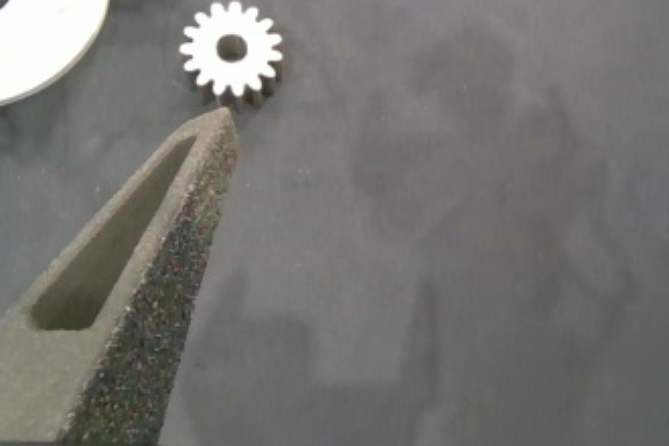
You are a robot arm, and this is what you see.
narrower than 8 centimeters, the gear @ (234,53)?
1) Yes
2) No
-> 1) Yes
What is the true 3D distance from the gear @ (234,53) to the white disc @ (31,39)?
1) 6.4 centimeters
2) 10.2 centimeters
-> 2) 10.2 centimeters
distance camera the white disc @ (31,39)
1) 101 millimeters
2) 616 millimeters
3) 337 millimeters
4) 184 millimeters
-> 3) 337 millimeters
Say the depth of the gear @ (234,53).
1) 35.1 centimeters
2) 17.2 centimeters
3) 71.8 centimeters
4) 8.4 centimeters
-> 1) 35.1 centimeters
